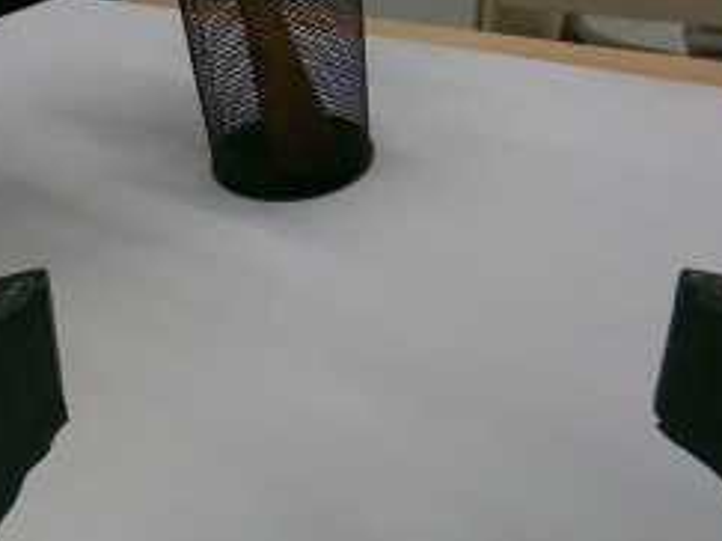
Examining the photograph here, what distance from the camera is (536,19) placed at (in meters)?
1.729

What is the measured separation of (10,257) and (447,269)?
7.43 inches

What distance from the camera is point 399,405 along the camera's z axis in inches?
8.06

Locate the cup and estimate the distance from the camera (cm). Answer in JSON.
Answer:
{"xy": [340, 31], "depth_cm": 27.0}

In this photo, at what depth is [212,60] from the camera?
0.270m

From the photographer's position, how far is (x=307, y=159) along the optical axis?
0.292 meters

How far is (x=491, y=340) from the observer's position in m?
0.226

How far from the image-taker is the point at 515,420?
19.9cm

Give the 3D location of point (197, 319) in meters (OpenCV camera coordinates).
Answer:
(-0.061, 0.018, 0.238)

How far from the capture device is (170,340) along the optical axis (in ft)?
0.750

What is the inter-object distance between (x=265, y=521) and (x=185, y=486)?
0.087 ft

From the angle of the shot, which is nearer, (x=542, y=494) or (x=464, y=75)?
(x=542, y=494)

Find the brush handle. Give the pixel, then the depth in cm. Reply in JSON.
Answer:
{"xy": [280, 87], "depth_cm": 27.2}

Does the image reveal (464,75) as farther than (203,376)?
Yes

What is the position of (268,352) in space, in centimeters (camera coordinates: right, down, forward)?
(-3.2, 2.8, 22.3)

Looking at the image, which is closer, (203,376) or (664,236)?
(203,376)

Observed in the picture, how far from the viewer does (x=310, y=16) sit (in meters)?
0.257

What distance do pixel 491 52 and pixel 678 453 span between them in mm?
362

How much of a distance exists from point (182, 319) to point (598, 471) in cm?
14.7
